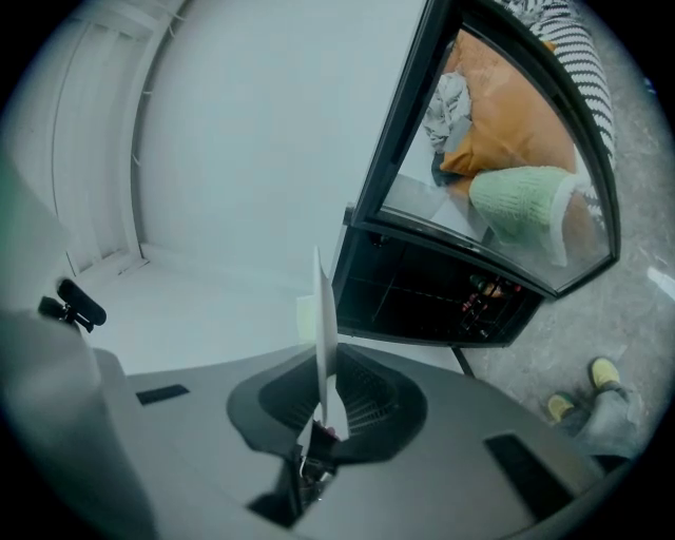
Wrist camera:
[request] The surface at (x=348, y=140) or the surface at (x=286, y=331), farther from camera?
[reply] the surface at (x=286, y=331)
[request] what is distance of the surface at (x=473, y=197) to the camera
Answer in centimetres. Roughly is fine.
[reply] roughly 52 centimeters
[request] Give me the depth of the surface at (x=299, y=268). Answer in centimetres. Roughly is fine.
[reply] roughly 98 centimeters
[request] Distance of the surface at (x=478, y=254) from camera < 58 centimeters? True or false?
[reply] true
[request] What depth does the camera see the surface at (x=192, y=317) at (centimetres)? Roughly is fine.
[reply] roughly 75 centimeters
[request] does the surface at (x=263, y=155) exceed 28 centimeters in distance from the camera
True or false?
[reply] true
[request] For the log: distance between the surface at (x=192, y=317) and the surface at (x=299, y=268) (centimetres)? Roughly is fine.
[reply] roughly 74 centimeters
